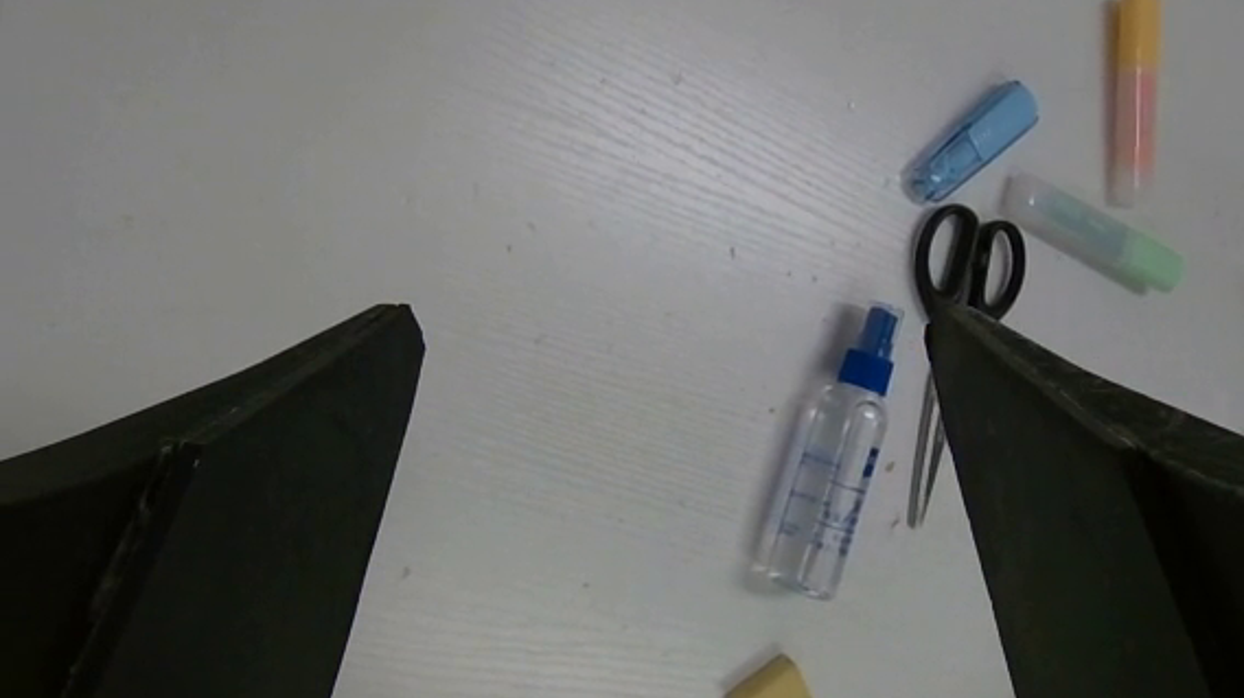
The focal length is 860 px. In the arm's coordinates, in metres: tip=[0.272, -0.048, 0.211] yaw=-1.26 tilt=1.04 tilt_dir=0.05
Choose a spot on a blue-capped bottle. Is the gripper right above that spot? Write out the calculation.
Blue-capped bottle: at (828, 467)
Where the gripper would land: (485, 315)
Gap right in the picture ≈ 0.142 m
Gap up in the picture ≈ -0.067 m
Picture right, in the arm's axes = (cos(yaw), sin(yaw)) = (cos(-1.26), sin(-1.26)) = (0.306, -0.952)
Picture up, in the arm's axes = (-sin(yaw), cos(yaw)) = (0.952, 0.306)
Move = gap right * picture right + gap up * picture up = 0.142 * (0.306, -0.952) + (-0.067) * (0.952, 0.306) = (-0.020, -0.156) m
Goal = tip + move = (0.272, -0.048) + (-0.020, -0.156) = (0.252, -0.204) m
Distance to move = sqrt((-0.020)^2 + (-0.156)^2) = 0.157 m
Lined up (within 0.02 m)? 0.157 >= 0.02, so no
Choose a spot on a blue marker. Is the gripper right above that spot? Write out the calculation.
Blue marker: at (1004, 112)
Where the gripper would land: (485, 315)
Gap right in the picture ≈ 0.249 m
Gap up in the picture ≈ 0.098 m
Picture right, in the arm's axes = (cos(yaw), sin(yaw)) = (cos(-1.26), sin(-1.26)) = (0.306, -0.952)
Picture up, in the arm's axes = (-sin(yaw), cos(yaw)) = (0.952, 0.306)
Move = gap right * picture right + gap up * picture up = 0.249 * (0.306, -0.952) + 0.098 * (0.952, 0.306) = (0.169, -0.207) m
Goal = tip + move = (0.272, -0.048) + (0.169, -0.207) = (0.441, -0.255) m
Distance to move = sqrt(0.169^2 + (-0.207)^2) = 0.267 m
Lined up (within 0.02 m)? 0.267 >= 0.02, so no
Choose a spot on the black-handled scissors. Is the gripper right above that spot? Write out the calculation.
Black-handled scissors: at (966, 270)
Where the gripper would land: (485, 315)
Gap right in the picture ≈ 0.231 m
Gap up in the picture ≈ 0.020 m
Picture right, in the arm's axes = (cos(yaw), sin(yaw)) = (cos(-1.26), sin(-1.26)) = (0.306, -0.952)
Picture up, in the arm's axes = (-sin(yaw), cos(yaw)) = (0.952, 0.306)
Move = gap right * picture right + gap up * picture up = 0.231 * (0.306, -0.952) + 0.020 * (0.952, 0.306) = (0.090, -0.214) m
Goal = tip + move = (0.272, -0.048) + (0.090, -0.214) = (0.362, -0.262) m
Distance to move = sqrt(0.090^2 + (-0.214)^2) = 0.232 m
Lined up (within 0.02 m)? 0.232 >= 0.02, so no
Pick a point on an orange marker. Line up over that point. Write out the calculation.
Orange marker: at (1142, 9)
Where the gripper would land: (485, 315)
Gap right in the picture ≈ 0.345 m
Gap up in the picture ≈ 0.162 m
Picture right, in the arm's axes = (cos(yaw), sin(yaw)) = (cos(-1.26), sin(-1.26)) = (0.306, -0.952)
Picture up, in the arm's axes = (-sin(yaw), cos(yaw)) = (0.952, 0.306)
Move = gap right * picture right + gap up * picture up = 0.345 * (0.306, -0.952) + 0.162 * (0.952, 0.306) = (0.260, -0.279) m
Goal = tip + move = (0.272, -0.048) + (0.260, -0.279) = (0.532, -0.327) m
Distance to move = sqrt(0.260^2 + (-0.279)^2) = 0.381 m
Lined up before the move (within 0.02 m)? 0.381 >= 0.02, so no
